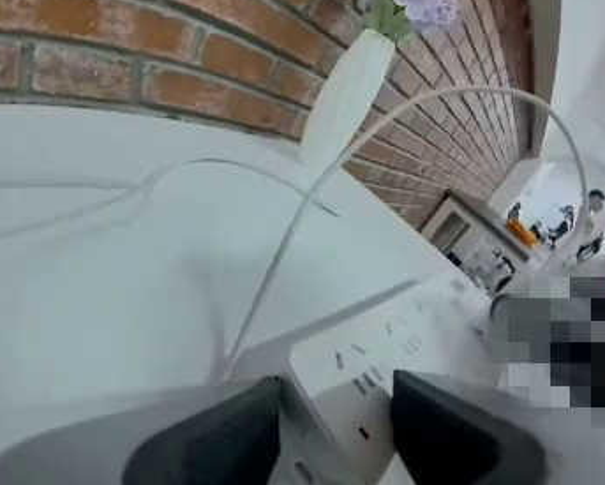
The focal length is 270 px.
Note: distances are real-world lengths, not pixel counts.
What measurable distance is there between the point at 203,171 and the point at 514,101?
145.3cm

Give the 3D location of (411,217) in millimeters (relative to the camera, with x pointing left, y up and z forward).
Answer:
(-497, 115, 1149)

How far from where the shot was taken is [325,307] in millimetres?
183

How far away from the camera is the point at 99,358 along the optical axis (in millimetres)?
99

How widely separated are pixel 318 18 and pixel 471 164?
4.006 feet

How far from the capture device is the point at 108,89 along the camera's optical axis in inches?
9.84

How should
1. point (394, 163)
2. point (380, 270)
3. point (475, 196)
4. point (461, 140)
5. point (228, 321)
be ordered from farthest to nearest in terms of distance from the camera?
point (475, 196), point (461, 140), point (394, 163), point (380, 270), point (228, 321)

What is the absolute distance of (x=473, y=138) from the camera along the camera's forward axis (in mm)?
962

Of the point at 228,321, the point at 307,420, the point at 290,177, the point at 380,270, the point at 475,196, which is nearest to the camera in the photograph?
the point at 307,420

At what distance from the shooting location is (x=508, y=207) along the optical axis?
216.0cm

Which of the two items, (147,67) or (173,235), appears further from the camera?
(147,67)

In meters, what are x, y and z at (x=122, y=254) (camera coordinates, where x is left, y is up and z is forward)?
(0.106, -0.007, 0.145)

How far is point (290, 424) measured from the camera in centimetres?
9.5

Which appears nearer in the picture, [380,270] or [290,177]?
[380,270]

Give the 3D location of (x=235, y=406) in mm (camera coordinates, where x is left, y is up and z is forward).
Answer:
(21, -49, 73)

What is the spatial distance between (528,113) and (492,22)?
3.879 feet

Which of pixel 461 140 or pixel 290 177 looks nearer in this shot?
pixel 290 177

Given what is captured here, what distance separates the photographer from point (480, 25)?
0.491 metres

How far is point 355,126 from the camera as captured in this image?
365mm

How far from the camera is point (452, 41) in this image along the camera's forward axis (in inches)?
19.27

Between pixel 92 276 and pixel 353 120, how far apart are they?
35.0 centimetres

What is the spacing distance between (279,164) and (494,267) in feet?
12.510

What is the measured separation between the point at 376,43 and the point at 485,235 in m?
1.144
